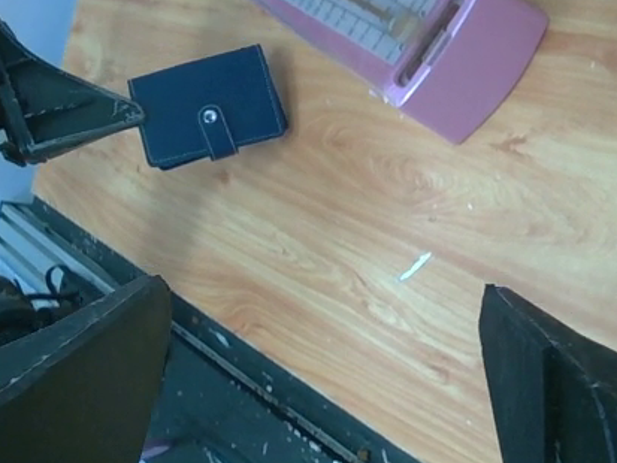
(1) At a 0.06 m opening, is the small navy-blue folding card holder at x=169, y=115 too wide for the gripper fingers?
(1) Yes
(2) No
Solution: (1)
(2) Choose right or left: which way should the small navy-blue folding card holder at x=169, y=115 move to be centred horizontally in this photo?
(1) left
(2) right
Solution: (2)
